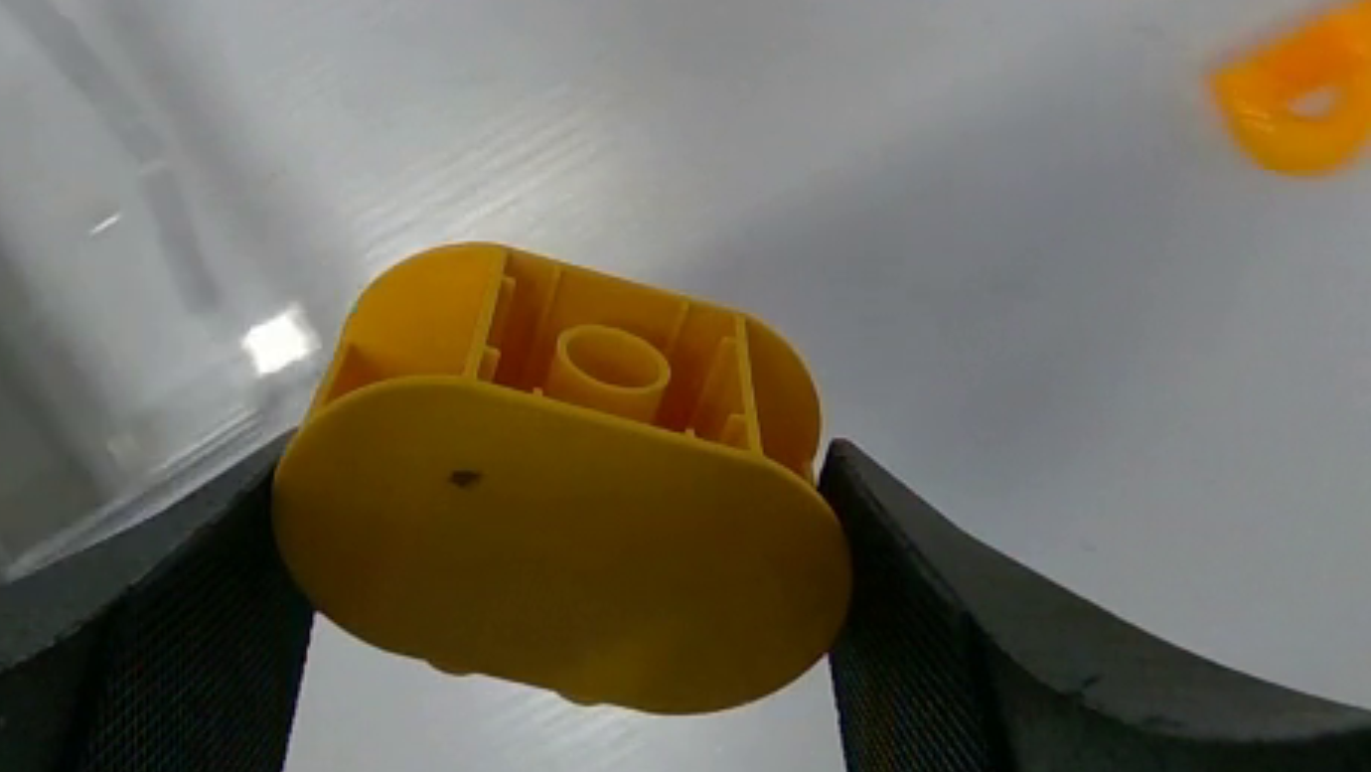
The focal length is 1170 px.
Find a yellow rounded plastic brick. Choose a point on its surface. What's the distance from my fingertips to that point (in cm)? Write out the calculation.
Where the fingertips would meet: pixel (569, 459), depth: about 14.9 cm
Yellow rounded plastic brick: pixel (543, 478), depth: about 12.1 cm
Forward = object depth - fingertip depth = 12.1 - 14.9 = -2.8 cm
Right of the fingertips: about -0.2 cm
Down from the fingertips: about -0.1 cm
Straight-line distance = sqrt(forward^2 + right^2 + down^2) = sqrt((-2.8)^2 + (-0.2)^2 + (-0.1)^2) = 2.8 cm
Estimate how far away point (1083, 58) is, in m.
0.31
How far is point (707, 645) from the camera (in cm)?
12.7
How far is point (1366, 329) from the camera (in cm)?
31.3
